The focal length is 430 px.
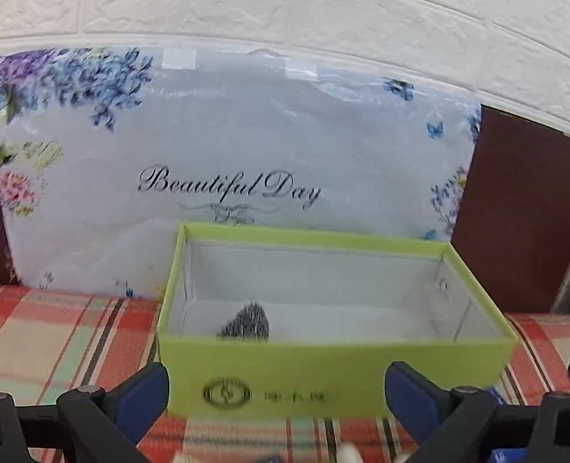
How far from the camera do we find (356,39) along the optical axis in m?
0.37

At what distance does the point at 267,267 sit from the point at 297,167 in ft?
0.34

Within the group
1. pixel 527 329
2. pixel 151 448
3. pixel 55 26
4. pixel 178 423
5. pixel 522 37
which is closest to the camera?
pixel 151 448

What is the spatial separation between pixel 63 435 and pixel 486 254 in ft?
1.56

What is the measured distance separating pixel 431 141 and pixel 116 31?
0.32 m

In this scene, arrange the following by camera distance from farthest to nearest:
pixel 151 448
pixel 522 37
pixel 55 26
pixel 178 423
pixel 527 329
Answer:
pixel 527 329, pixel 522 37, pixel 55 26, pixel 178 423, pixel 151 448

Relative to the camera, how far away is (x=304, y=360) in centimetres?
27.8

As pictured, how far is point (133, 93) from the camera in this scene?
34.7 cm

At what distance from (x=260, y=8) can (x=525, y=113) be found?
0.31m

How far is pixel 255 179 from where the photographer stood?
1.297 feet

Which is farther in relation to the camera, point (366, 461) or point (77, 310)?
point (77, 310)

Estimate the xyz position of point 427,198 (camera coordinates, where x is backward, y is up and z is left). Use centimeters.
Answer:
(-42.1, 3.6, -14.7)

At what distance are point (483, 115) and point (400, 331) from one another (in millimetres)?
242

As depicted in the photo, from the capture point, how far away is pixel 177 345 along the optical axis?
26.2cm

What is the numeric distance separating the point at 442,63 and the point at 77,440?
16.90 inches

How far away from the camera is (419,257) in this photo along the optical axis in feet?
1.42

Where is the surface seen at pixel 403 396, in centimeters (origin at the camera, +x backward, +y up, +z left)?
(-12.4, -5.2, -3.8)

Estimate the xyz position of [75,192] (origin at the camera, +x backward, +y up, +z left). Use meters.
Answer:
(-0.379, 0.041, 0.204)

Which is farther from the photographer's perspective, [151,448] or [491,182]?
[491,182]

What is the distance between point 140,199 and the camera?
392mm

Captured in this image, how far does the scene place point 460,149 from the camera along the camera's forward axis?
0.40 metres

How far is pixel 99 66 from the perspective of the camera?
335 millimetres

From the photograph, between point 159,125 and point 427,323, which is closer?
point 159,125
